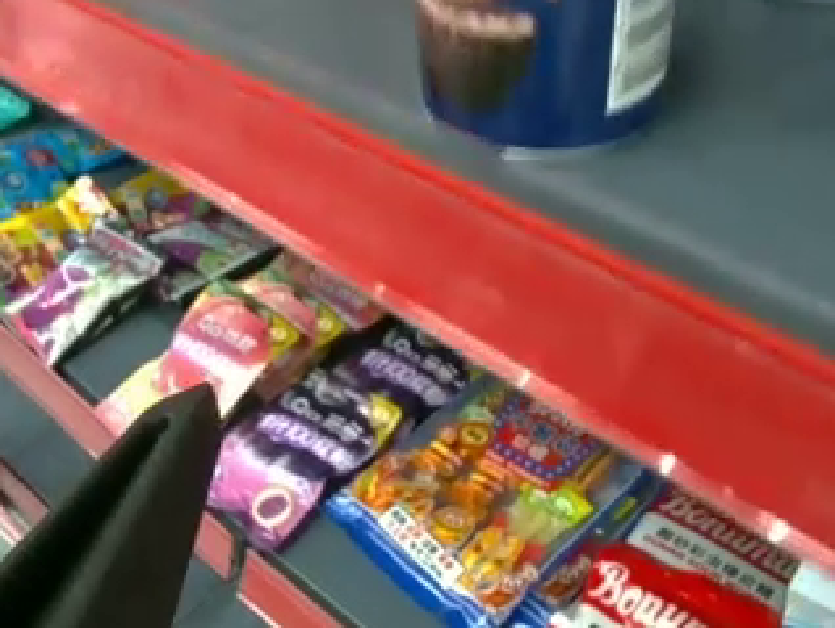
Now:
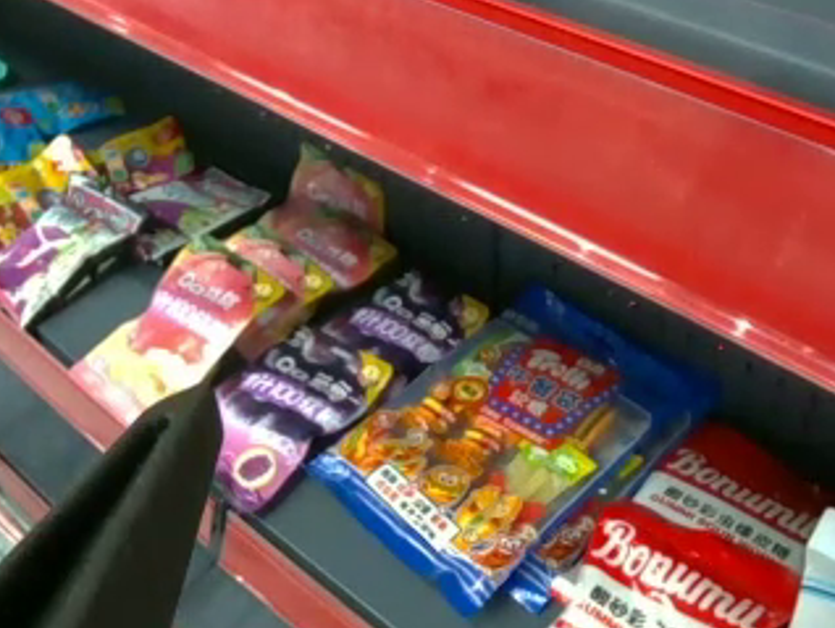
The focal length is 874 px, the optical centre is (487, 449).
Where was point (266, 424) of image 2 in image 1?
[282, 464]
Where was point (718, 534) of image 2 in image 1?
[706, 575]
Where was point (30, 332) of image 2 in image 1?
[56, 370]
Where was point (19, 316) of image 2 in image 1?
[46, 355]
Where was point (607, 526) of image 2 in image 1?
[603, 568]
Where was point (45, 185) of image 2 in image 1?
[69, 225]
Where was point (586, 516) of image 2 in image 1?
[584, 556]
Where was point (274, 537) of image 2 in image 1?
[289, 572]
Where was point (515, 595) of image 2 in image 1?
out of view
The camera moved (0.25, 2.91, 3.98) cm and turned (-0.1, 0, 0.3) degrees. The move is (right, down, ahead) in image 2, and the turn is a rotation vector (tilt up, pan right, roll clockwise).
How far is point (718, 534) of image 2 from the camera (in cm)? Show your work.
In image 1: (706, 575)
Lens distortion: small
Without the rotation = (706, 575) rotated by (0.1, 0, -0.3) degrees = (707, 572)
Shift in y = 572 - 534 = 38 px
Pixels from centre = 572 - 449 = 123 px
Depth = (focal length * move down - pixels from centre * move ahead) / shift = (874 * 2.91 - 123 * 3.98) / 38 = (2543.34 - 489.54) / 38 = 2053.8 / 38 = 54.0 cm
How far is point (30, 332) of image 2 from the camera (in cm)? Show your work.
In image 1: (56, 370)
Lens distortion: small
Without the rotation = (56, 370) rotated by (0.1, 0, -0.3) degrees = (56, 371)
Shift in y = 371 - 332 = 39 px
Pixels from centre = 371 - 449 = -78 px
Depth = (focal length * move down - pixels from centre * move ahead) / shift = (874 * 2.91 - (-78) * 3.98) / 39 = (2543.34 - (-310.44)) / 39 = 2853.78 / 39 = 73.2 cm
